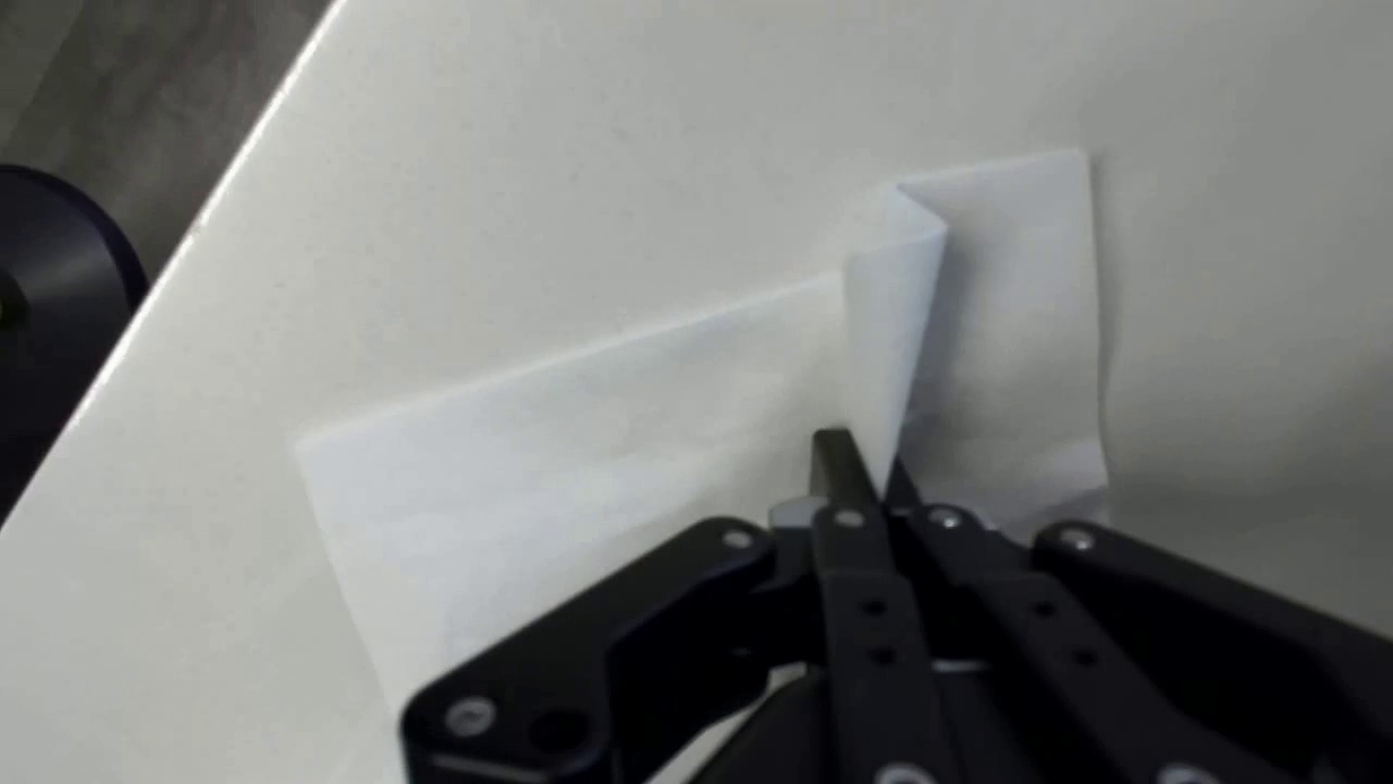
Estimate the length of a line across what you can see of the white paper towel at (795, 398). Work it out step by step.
Physical size ≈ 17.6 cm
Endpoints: (325, 539), (1096, 309)
Apparent size = √((1096 − 325)² + (539 − 309)²) = 805 px
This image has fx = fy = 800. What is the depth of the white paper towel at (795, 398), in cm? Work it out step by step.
Distance = focal length × physical size / apparent size = 800 × 17.6 / 805 = 17.5 cm
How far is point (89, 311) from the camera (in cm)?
116.4
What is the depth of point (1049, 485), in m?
0.175
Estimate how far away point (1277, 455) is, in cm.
16.9
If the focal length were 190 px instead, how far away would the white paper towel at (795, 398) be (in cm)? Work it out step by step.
Distance = focal length × physical size / apparent size = 190 × 17.6 / 805 = 4.2 cm
